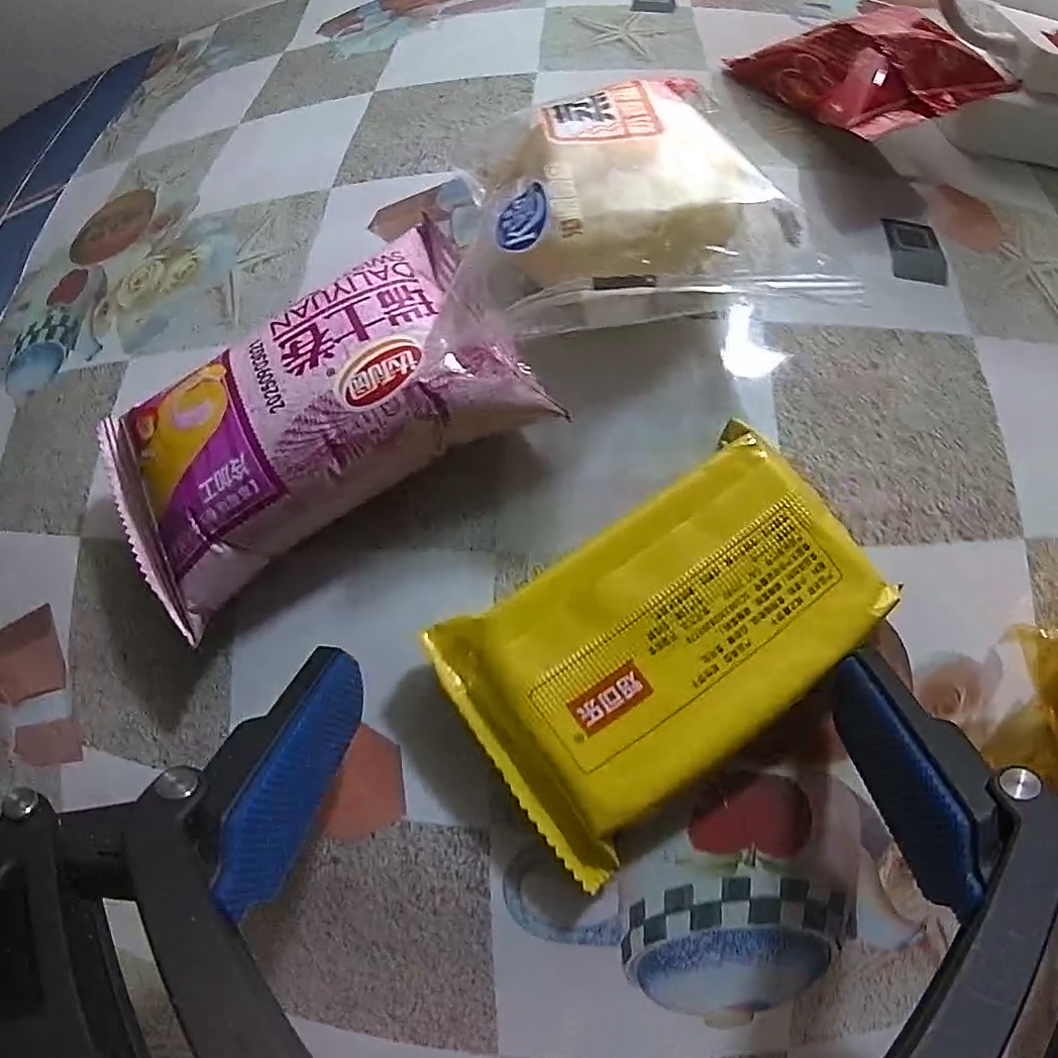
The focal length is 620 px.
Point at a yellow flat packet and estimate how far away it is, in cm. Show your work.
Position in the image: (666, 629)
Edge pixels: (578, 548), (744, 745)
Apparent span = sqrt((744 - 578)^2 + (745 - 548)^2) = 258 px
Real span: about 5.0 cm
Distance from the camera = focal length * real span / apparent span = 620 * 5.0 / 258 = 12.0 cm
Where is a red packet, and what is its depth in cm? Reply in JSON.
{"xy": [868, 74], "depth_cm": 14.3}
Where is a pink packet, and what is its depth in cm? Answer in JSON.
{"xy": [314, 437], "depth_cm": 11.3}
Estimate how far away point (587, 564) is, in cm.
11.9
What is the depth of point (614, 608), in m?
0.116
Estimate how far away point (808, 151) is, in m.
0.181
